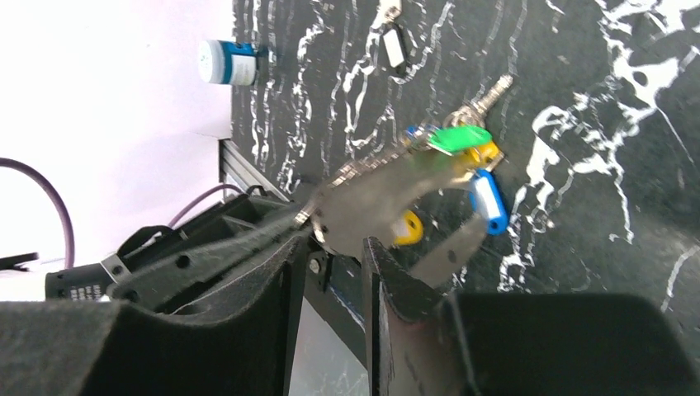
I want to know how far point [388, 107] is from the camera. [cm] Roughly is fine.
34 centimeters
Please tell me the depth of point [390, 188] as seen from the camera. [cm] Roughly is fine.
20 centimeters
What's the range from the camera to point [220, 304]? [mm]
78 millimeters
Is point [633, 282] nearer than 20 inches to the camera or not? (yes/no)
yes
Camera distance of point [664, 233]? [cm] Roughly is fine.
19 centimeters
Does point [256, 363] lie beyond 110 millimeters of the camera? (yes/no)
no
